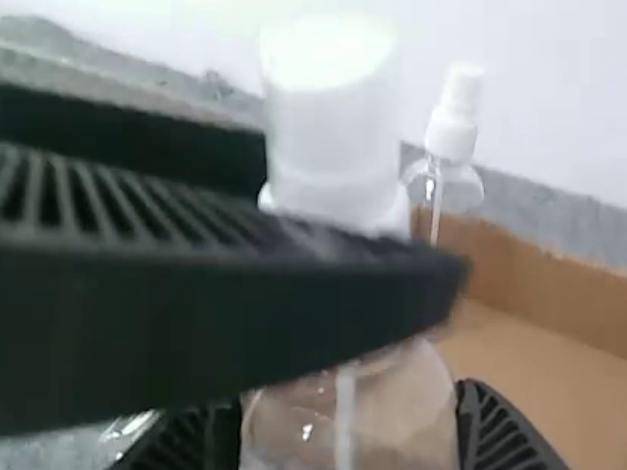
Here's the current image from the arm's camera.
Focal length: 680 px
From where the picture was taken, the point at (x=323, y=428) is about 10.8 cm away.
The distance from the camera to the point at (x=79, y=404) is 6.2 cm.
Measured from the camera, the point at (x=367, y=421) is 10.6 cm away.
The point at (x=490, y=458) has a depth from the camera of 10.0 cm.
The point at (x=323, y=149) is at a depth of 9.0 cm.
